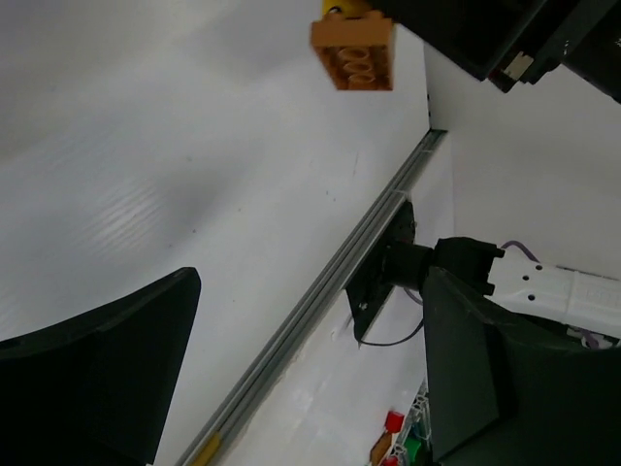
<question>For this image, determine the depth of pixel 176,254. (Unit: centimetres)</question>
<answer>~26.5 centimetres</answer>
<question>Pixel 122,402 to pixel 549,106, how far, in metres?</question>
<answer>~0.667 metres</answer>
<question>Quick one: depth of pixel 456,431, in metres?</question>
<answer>~0.095 metres</answer>
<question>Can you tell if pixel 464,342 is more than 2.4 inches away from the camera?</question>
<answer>yes</answer>
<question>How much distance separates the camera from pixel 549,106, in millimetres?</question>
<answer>~566 millimetres</answer>
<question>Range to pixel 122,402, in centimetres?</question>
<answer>~8.9 centimetres</answer>
